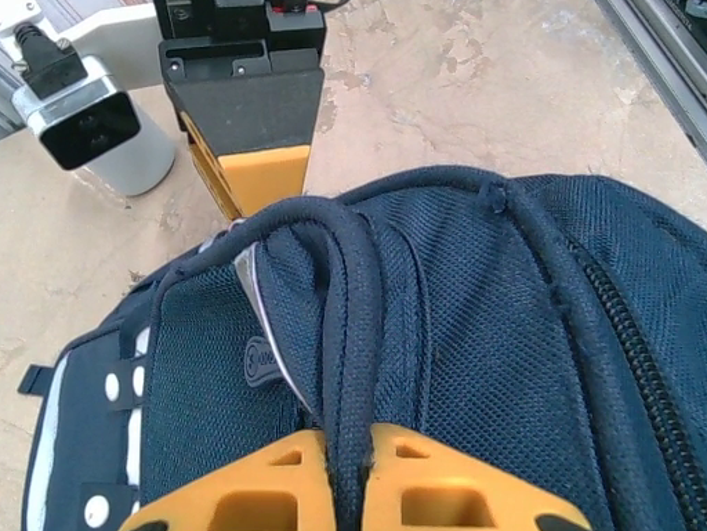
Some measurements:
- In three-dimensional space, how far apart are the spot at (236, 0) and the spot at (529, 136)? [m]
- They're about 0.253 m apart.
- Quick sanity check: the spot at (290, 361) more than 0.04 m out from the camera? (yes/no)
- yes
- What's the distance to the spot at (689, 79) from the camera position? [m]
- Close to 0.376 m.
- Find the depth of the spot at (590, 259). [m]
- Its depth is about 0.107 m.
